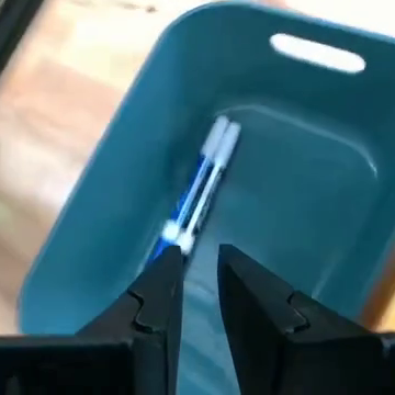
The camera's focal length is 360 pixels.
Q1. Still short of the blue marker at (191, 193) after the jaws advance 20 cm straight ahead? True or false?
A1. false

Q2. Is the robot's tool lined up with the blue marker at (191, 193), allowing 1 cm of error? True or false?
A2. false

